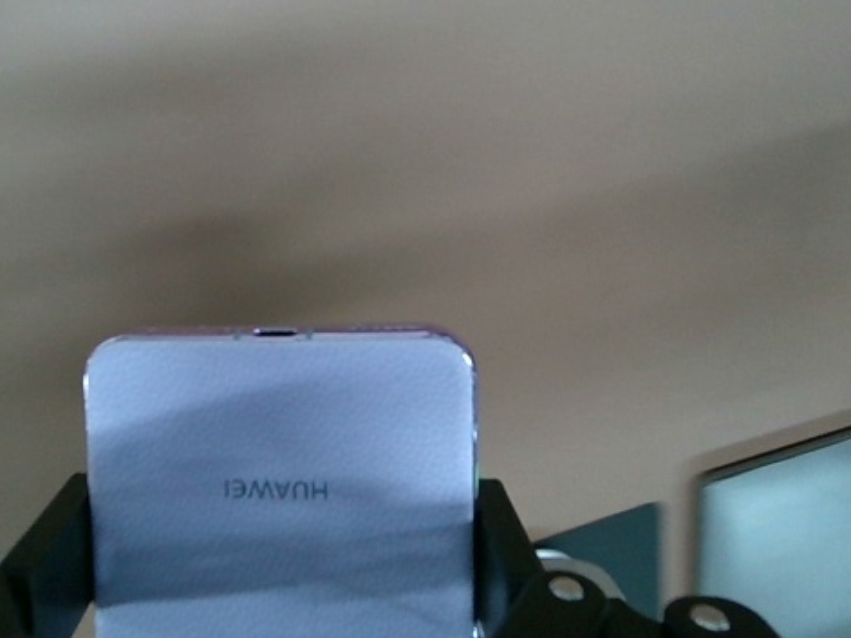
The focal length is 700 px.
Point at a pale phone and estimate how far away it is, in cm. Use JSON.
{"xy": [282, 472], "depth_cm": 13.1}
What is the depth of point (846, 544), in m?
0.543
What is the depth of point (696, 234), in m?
0.417
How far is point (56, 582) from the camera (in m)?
0.125
